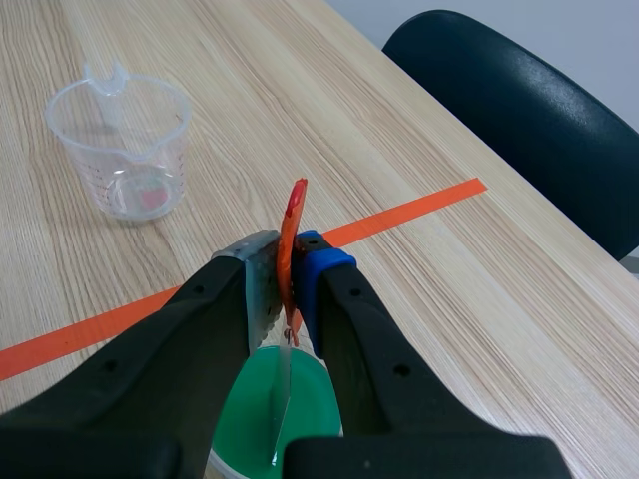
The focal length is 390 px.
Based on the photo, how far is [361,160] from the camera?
0.424 metres

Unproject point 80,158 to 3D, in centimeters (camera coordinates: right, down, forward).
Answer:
(-16.1, -5.3, 25.5)

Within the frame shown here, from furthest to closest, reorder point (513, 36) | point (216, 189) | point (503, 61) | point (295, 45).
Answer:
point (513, 36) → point (295, 45) → point (503, 61) → point (216, 189)

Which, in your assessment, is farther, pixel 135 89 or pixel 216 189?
pixel 216 189

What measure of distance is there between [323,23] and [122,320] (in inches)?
21.16

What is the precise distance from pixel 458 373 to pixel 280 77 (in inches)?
15.63

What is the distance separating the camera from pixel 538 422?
0.282 meters

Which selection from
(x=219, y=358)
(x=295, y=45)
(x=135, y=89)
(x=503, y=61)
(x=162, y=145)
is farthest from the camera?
(x=295, y=45)

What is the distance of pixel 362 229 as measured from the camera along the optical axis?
1.194ft

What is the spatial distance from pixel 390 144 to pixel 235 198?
0.647ft

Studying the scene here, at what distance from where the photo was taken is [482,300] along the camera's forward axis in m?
0.340

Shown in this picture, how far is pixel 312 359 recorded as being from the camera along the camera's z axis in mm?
251

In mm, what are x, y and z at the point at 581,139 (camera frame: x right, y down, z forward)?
(300, -115, 451)

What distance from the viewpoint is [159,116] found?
0.314 metres

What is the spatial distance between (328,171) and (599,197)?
0.305 m

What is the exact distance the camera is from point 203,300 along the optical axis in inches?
3.28

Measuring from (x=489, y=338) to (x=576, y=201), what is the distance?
238 mm

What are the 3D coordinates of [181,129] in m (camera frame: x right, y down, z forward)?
(-0.101, -0.076, 0.272)

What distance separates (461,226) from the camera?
1.286 feet

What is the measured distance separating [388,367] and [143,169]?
0.251 meters

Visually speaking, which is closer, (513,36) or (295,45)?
(295,45)

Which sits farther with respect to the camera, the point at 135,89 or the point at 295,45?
the point at 295,45

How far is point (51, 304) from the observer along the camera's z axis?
10.51 inches
